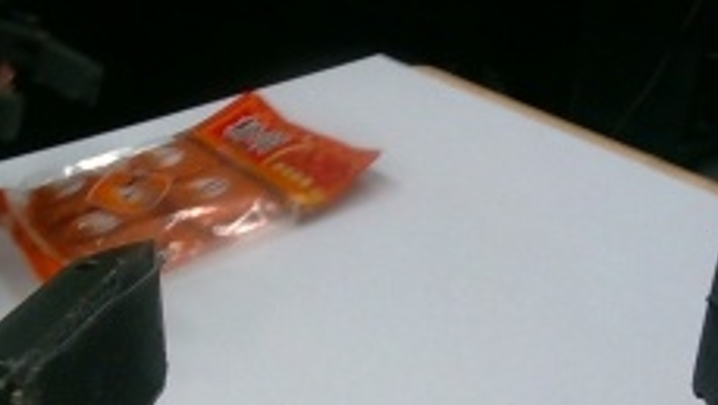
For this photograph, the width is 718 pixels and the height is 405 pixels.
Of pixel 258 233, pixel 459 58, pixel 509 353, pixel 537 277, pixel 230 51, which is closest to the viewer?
pixel 509 353

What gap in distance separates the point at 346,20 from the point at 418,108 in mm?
980

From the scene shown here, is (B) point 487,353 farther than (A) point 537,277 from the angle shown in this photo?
No

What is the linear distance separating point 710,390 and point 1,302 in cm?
42.3

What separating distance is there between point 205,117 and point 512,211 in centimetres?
31.4

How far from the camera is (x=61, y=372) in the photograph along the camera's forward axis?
0.226 feet

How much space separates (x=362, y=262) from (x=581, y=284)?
0.138 meters

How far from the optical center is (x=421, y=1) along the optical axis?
169.4cm

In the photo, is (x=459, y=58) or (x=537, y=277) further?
(x=459, y=58)

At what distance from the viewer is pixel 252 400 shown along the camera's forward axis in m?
0.342

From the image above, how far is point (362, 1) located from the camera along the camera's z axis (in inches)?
62.39

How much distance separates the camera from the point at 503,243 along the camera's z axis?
17.99 inches

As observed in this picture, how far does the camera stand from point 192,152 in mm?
548

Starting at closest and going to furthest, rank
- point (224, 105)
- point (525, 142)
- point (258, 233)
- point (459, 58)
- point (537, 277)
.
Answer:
point (537, 277) → point (258, 233) → point (525, 142) → point (224, 105) → point (459, 58)

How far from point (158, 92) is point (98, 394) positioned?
134.7 cm

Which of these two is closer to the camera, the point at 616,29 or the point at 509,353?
the point at 509,353

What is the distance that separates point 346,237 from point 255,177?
3.73 inches

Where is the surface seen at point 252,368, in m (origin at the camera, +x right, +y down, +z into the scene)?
(-0.057, 0.090, 0.362)

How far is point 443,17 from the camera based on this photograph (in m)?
1.714

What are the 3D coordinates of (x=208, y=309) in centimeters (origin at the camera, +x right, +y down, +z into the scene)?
(-9.0, 6.5, 40.7)

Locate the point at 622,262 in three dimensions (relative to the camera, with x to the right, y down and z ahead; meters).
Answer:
(0.169, 0.039, 0.434)

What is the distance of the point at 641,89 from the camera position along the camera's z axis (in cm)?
159.4

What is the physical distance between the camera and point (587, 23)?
154.1 cm
